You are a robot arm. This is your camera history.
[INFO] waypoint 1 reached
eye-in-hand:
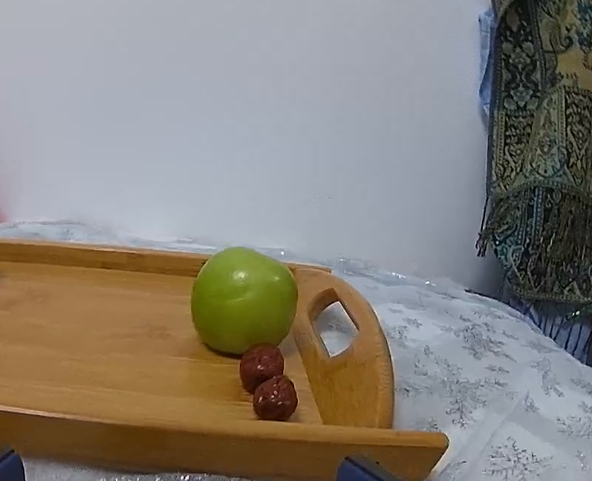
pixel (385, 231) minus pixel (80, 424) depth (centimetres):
62
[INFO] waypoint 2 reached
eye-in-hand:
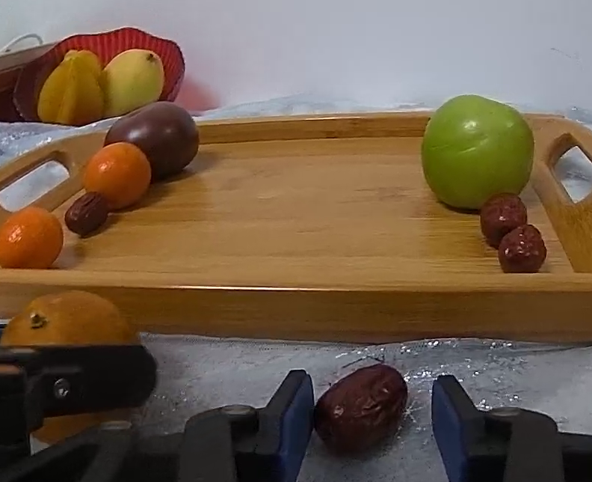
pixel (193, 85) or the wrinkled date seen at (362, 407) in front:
wrinkled date seen at (362, 407)
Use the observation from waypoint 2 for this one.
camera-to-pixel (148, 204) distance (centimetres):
33
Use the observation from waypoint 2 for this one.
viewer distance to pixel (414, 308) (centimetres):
18
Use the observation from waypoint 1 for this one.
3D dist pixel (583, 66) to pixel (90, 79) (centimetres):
67
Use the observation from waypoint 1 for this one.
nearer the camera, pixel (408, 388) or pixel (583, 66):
pixel (408, 388)
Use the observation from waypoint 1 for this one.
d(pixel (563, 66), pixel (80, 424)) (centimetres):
73
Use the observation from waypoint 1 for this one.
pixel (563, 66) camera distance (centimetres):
67
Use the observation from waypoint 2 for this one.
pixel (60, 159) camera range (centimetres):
39
